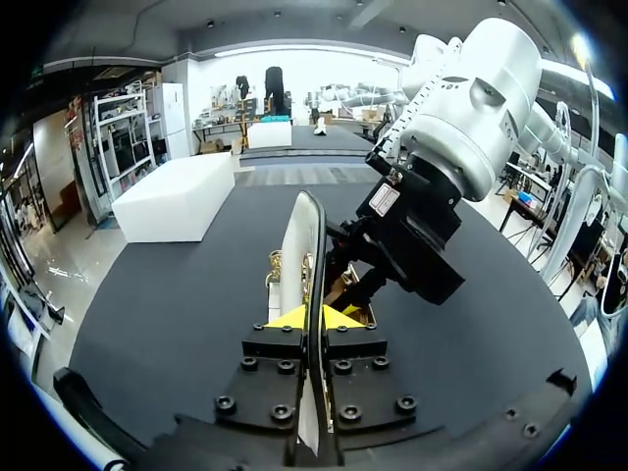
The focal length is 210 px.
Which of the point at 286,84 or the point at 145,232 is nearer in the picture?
the point at 145,232

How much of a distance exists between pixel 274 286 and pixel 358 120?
15.132ft

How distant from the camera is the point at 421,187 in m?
0.146

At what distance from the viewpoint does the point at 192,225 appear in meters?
0.476

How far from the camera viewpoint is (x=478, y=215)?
0.659 m

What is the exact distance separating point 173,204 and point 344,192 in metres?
0.573

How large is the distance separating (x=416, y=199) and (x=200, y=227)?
0.518 metres

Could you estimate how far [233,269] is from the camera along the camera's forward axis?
42.7 cm

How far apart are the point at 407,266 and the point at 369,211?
60 mm

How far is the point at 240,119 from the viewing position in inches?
171.64

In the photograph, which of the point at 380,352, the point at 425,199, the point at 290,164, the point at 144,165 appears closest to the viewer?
the point at 380,352

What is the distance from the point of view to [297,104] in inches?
175.04

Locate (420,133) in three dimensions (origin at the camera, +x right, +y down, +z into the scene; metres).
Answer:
(0.085, -0.079, 0.135)

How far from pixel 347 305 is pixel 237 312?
216 mm

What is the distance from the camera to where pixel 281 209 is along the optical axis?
646 millimetres

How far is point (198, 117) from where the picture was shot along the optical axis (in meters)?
4.209

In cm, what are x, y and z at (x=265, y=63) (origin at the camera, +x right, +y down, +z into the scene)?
(-121.7, -432.1, 383.5)

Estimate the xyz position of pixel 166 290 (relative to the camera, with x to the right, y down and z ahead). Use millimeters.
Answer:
(-320, 124, 357)

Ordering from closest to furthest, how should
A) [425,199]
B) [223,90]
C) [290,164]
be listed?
[425,199] → [290,164] → [223,90]

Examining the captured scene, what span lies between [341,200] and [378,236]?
543mm

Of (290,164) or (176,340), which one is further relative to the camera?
(290,164)

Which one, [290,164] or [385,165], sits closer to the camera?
[385,165]

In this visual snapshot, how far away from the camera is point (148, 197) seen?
0.413 m
